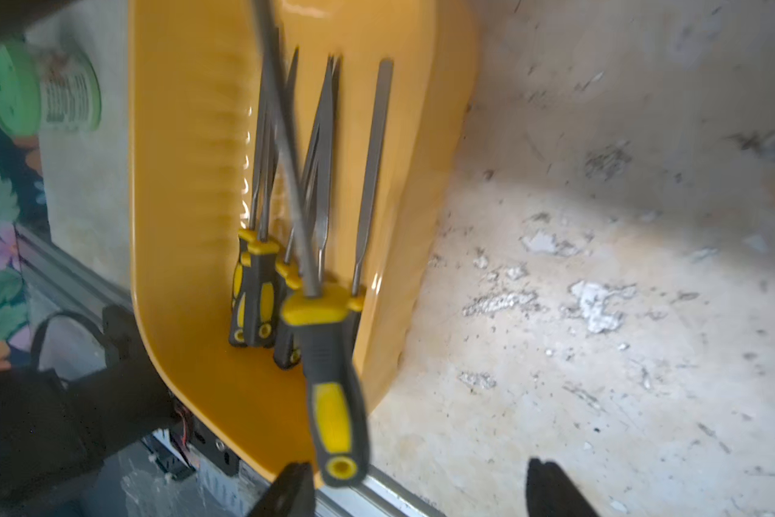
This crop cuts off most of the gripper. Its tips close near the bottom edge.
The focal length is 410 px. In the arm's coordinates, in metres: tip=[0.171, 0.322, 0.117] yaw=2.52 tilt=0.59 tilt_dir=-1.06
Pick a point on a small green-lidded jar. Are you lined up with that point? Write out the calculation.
Small green-lidded jar: at (39, 84)
Spot straight below the gripper: (540, 325)
Error right in the image ≈ -0.347 m
Error up in the image ≈ 0.114 m
Image right, in the arm's axes = (cos(yaw), sin(yaw)) = (cos(2.52), sin(2.52)) = (-0.813, 0.582)
Image up, in the arm's axes = (-sin(yaw), cos(yaw)) = (-0.582, -0.813)
Move = error right * image right + error up * image up = -0.347 * (-0.813, 0.582) + 0.114 * (-0.582, -0.813) = (0.216, -0.295) m
Goal = tip + move = (0.171, 0.322) + (0.216, -0.295) = (0.387, 0.027) m
Length of the move = sqrt(0.216^2 + (-0.295)^2) = 0.366 m
Lined up (within 0.02 m)? 0.366 >= 0.02, so no
